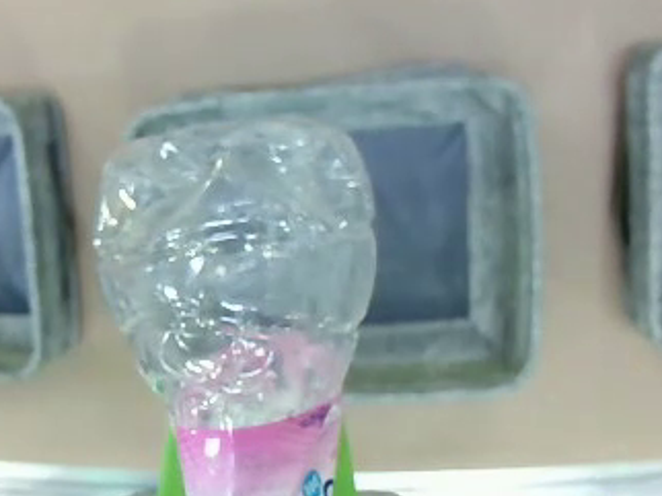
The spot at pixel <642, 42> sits 55.1 cm from the camera.
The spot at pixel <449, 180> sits 57.7 cm from the camera.
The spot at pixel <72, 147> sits 59.6 cm from the camera.
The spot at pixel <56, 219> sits 57.6 cm from the camera.
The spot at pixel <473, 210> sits 58.0 cm from the camera.
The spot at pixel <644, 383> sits 60.7 cm from the camera.
